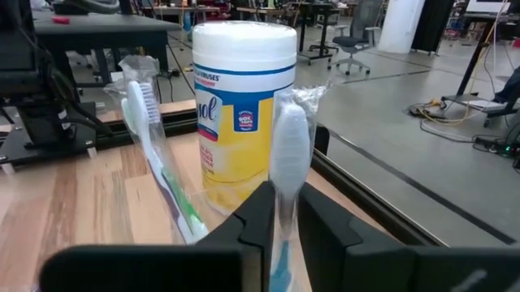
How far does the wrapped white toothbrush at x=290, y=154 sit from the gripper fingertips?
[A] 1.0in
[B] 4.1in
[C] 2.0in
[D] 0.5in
A
